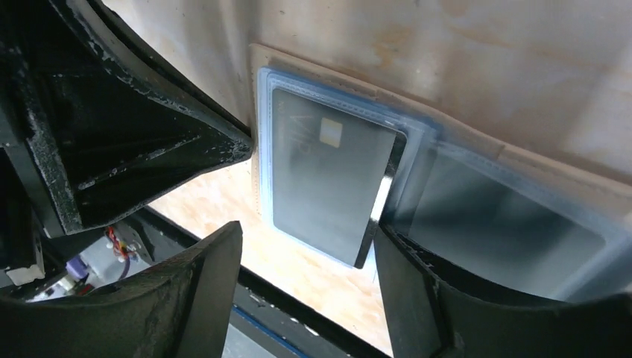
Question: How far is it from the card holder at [522, 216] over to the table at [484, 67]?
Answer: 54 millimeters

Question: How far is it from pixel [250, 143] over to the black credit card at [328, 175]?
Answer: 41 millimeters

Question: How far is it from pixel [435, 327] over to pixel [533, 297]?
Answer: 22 millimeters

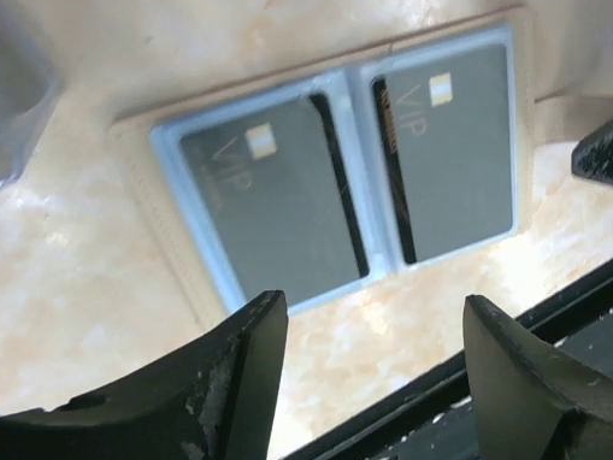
Question: How far is it from pixel [70, 389] over to pixel [542, 243]?
Answer: 230 millimeters

Question: How far is it from pixel [164, 160] over to pixel [29, 383]?
Answer: 117 millimeters

Question: How far is it from pixel [106, 217] over to pixel [106, 304]?
Answer: 39 millimeters

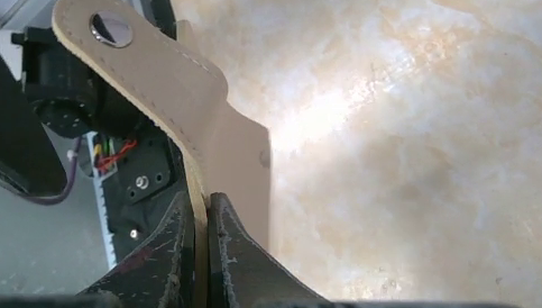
Question: How far is it from the tan wallet at [185, 92] over to pixel [531, 297]?
Answer: 276 millimeters

Question: How far is it from pixel [161, 51] over to pixel [131, 301]?
Answer: 86 millimeters

Question: How far is it from pixel [347, 3] over to pixel [312, 17]?
Answer: 33 millimeters

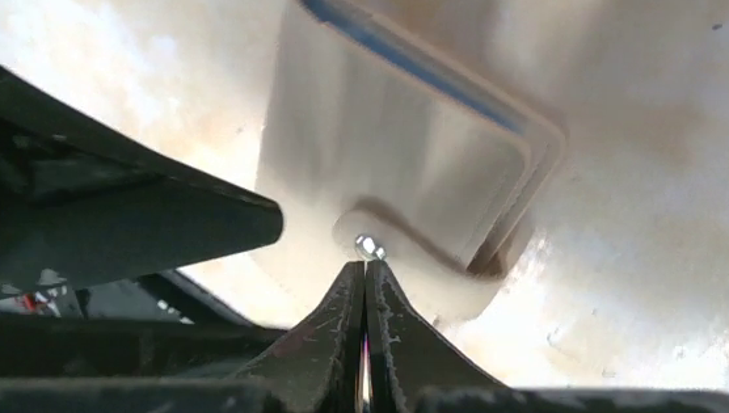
Question: How far is it from pixel [39, 24] over to pixel [529, 58]?
Answer: 217 millimeters

Question: How far is it from pixel [661, 11] over to pixel [413, 294]?
Answer: 93 millimeters

Question: How far is it from pixel [139, 294] over to pixel [708, 320]?
Answer: 293 millimeters

